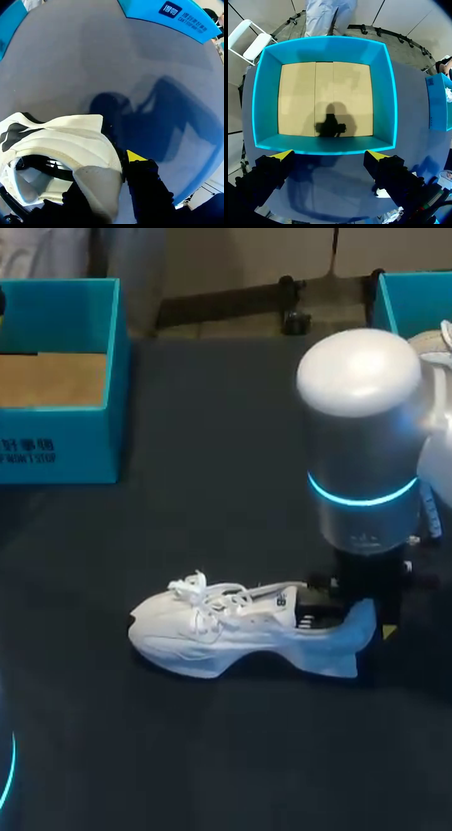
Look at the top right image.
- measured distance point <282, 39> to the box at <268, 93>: 140.6 cm
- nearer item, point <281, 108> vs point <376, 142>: Point <376, 142>
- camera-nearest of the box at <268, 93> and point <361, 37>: The box at <268, 93>
